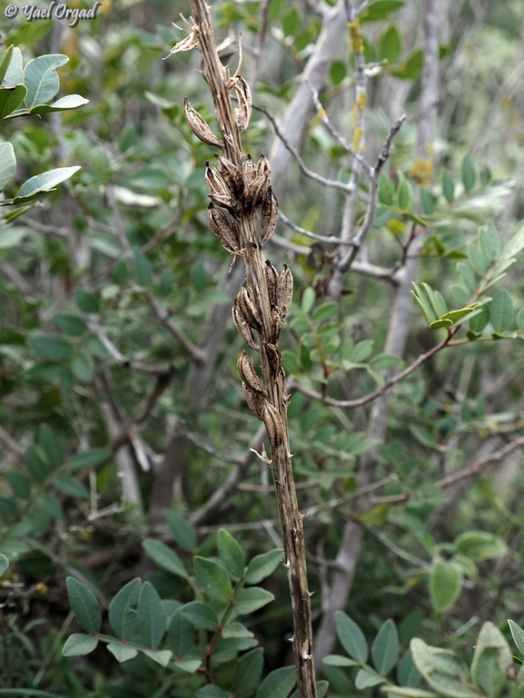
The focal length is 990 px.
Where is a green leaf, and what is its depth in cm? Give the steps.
Position in the image: (151, 616)
Endpoints: (147, 582), (155, 660)
Apparent span = √((155 − 147)² + (660 − 582)²) = 78 px
Real span ≈ 3.1 cm
Depth = focal length × real span ÷ apparent span = 990 × 3.1 ÷ 78 = 39.3 cm
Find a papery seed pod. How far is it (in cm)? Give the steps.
Position in the image: (269, 217)
Endpoints: (262, 246), (271, 189)
Apparent span = √((271 − 262)² + (246 − 189)²) = 58 px
Real span ≈ 1.9 cm
Depth = focal length × real span ÷ apparent span = 990 × 1.9 ÷ 58 = 32.4 cm
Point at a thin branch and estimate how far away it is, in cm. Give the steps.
Position in the image: (380, 389)
Endpoints: (308, 397), (448, 344)
Apparent span = √((448 − 308)² + (397 − 344)²) = 150 px
Real span ≈ 6.5 cm
Depth = focal length × real span ÷ apparent span = 990 × 6.5 ÷ 150 = 42.9 cm
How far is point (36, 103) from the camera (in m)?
0.36
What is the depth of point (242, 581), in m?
0.39
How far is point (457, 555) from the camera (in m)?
0.51
